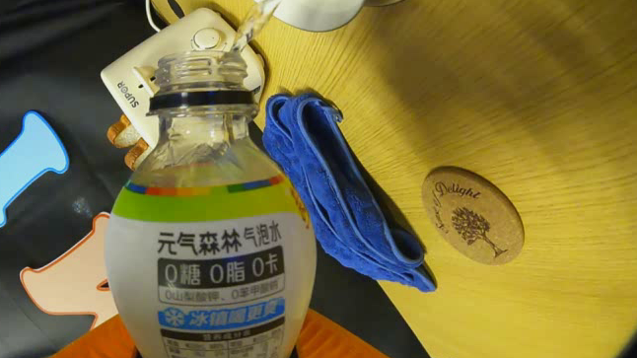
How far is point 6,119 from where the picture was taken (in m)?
0.430

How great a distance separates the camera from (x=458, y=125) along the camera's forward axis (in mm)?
196

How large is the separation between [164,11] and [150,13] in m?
0.095

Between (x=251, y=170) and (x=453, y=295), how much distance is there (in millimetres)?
396

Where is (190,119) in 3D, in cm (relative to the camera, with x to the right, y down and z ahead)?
(-3.5, -1.9, 8.2)

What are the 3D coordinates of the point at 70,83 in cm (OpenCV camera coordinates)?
(-50.9, -23.6, 48.7)

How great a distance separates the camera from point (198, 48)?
30.3 cm

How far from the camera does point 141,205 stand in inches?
2.65

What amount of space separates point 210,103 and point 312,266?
0.196 feet

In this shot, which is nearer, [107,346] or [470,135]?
[107,346]

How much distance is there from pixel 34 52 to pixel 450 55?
78.9 cm

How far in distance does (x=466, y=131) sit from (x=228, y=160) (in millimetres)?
169

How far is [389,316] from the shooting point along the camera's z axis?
0.735 m

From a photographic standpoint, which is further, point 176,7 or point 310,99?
point 176,7

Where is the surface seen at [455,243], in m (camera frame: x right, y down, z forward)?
(0.141, 0.071, 0.292)

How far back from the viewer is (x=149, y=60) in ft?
0.946

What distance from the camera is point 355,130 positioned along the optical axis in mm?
314

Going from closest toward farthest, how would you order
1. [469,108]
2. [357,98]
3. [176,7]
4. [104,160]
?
[469,108] < [357,98] < [176,7] < [104,160]

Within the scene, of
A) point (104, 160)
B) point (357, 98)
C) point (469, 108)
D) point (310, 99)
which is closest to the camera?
point (469, 108)

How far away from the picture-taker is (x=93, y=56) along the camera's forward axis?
50.3 cm

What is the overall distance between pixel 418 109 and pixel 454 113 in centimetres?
3.4

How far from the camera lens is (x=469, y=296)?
0.330 m

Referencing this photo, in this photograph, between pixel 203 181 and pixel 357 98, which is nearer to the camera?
pixel 203 181
